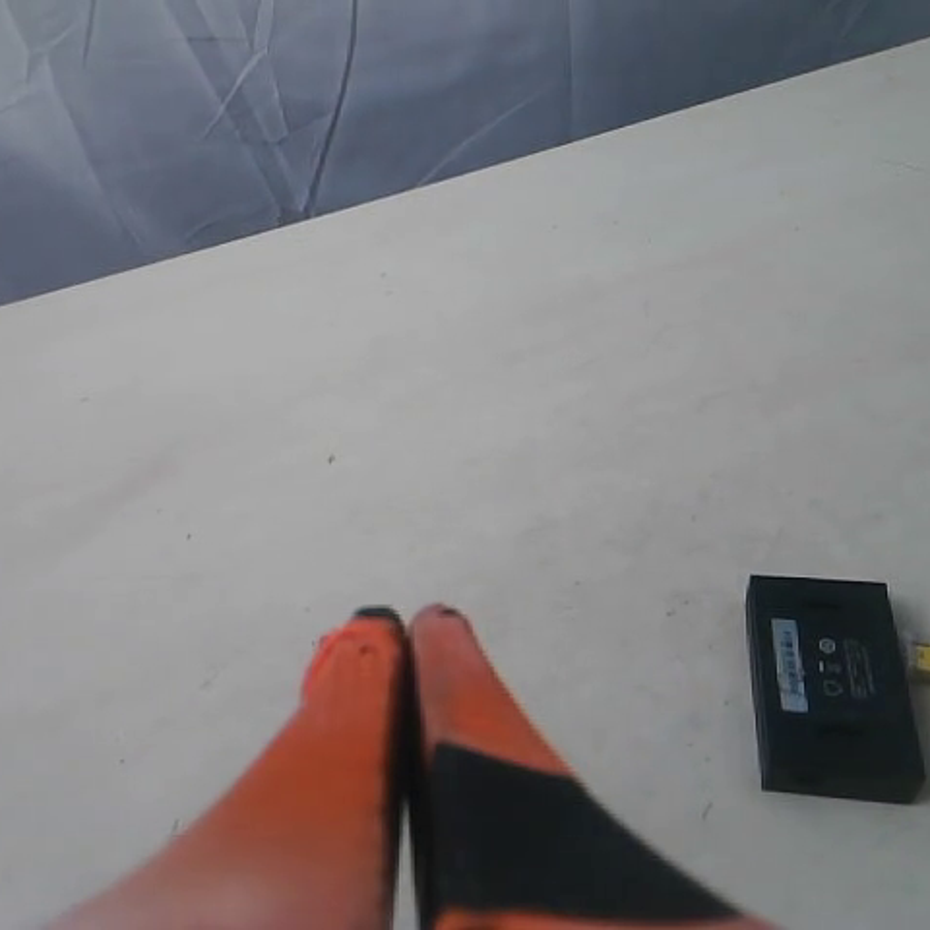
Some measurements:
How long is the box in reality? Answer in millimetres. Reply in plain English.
around 84 millimetres
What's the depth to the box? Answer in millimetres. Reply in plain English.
About 365 millimetres.
